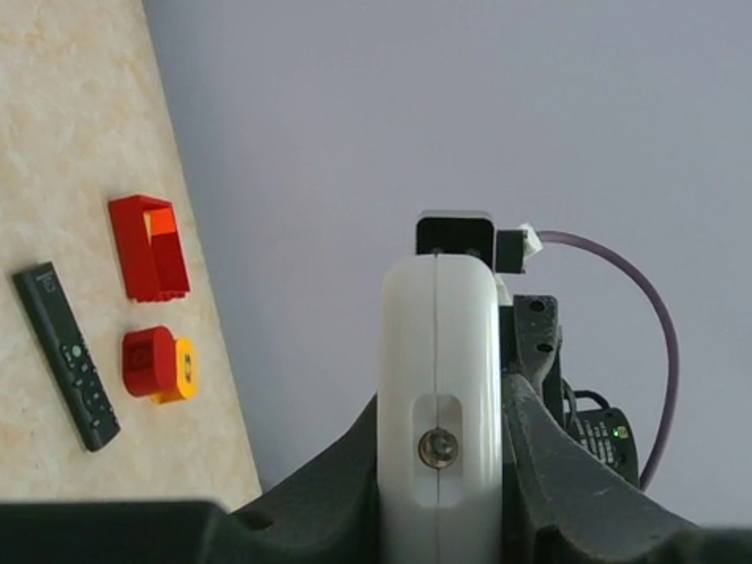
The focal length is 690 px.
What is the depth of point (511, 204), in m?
0.869
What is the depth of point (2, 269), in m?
0.496
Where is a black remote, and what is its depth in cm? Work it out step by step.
Location: (38, 280)
Edges: (30, 267), (105, 444)
Apparent span = √((105 - 30)² + (444 - 267)²) = 192 px
Real span ≈ 15.1 cm
Depth = focal length × real span / apparent span = 690 × 15.1 / 192 = 54.3 cm
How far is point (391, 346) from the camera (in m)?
0.096
